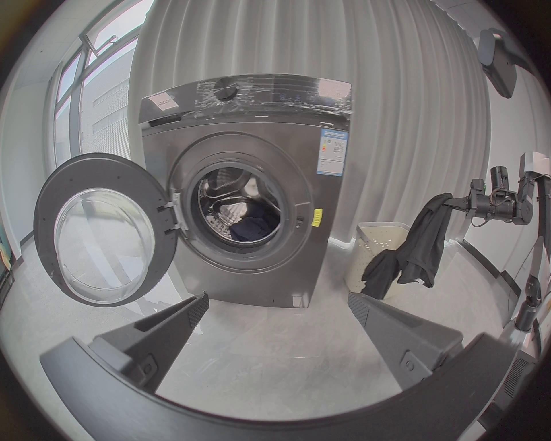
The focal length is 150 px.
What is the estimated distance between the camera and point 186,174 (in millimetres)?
380

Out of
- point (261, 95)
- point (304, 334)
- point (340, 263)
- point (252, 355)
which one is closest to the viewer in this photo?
point (261, 95)

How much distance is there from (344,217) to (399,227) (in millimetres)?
400

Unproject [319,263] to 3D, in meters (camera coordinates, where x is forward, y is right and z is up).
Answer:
(0.483, 0.150, -0.145)

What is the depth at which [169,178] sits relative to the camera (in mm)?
380

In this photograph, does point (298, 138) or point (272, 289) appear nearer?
point (298, 138)

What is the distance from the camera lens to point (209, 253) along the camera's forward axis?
504mm

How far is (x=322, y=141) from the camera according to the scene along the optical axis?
317mm

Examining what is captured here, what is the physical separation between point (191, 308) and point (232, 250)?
1.464ft

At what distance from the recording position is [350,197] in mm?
965

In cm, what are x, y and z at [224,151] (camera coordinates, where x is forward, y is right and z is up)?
(34.9, -13.0, 17.6)

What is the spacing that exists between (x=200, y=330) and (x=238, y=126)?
751mm

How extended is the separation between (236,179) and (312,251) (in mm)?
464

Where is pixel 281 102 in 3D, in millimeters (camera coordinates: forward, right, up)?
(275, 14, 259)

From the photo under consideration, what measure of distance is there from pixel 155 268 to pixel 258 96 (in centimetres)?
57.0

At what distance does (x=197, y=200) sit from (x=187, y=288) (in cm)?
44.4

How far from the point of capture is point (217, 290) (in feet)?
1.933

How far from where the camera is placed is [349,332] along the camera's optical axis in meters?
0.513

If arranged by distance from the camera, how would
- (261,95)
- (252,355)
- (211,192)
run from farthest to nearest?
(211,192) → (252,355) → (261,95)

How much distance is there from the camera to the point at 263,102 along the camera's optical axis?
0.276m

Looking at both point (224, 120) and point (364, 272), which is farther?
point (364, 272)

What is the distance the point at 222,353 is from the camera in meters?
0.428

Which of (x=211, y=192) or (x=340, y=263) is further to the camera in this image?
(x=340, y=263)
